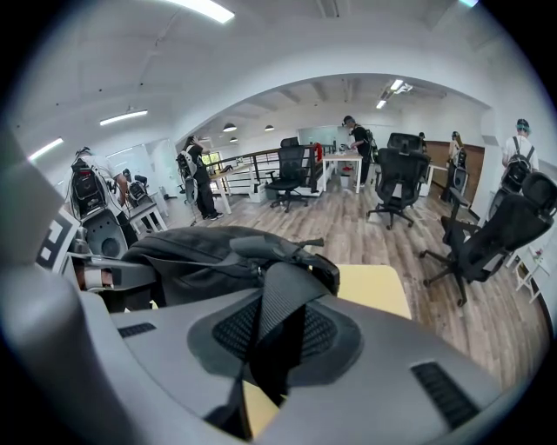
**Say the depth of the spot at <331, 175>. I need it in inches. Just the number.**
158.7

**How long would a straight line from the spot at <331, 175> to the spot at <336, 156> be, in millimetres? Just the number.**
1520

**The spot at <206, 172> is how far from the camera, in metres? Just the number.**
2.005

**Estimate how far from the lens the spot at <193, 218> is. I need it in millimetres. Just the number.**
2581

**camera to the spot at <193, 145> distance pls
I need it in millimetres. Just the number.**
1684

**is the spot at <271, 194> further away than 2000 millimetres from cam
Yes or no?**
Yes.

